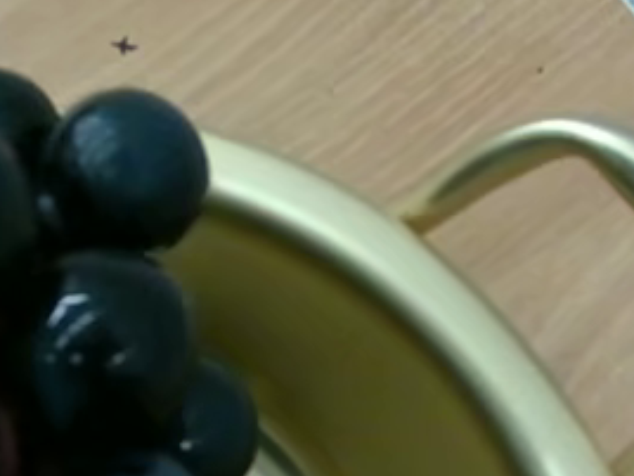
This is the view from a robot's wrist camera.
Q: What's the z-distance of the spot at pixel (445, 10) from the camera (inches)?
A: The spot at pixel (445, 10) is at a depth of 9.5 in.
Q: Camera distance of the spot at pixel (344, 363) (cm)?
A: From the lens, the spot at pixel (344, 363) is about 14.6 cm away.
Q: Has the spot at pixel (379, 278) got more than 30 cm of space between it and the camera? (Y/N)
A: N
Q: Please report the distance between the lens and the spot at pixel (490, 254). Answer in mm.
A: In camera coordinates, the spot at pixel (490, 254) has a depth of 218 mm.
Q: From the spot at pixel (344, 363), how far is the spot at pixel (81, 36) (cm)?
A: The spot at pixel (344, 363) and the spot at pixel (81, 36) are 11.4 cm apart.
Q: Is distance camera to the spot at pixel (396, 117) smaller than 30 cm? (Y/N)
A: Y
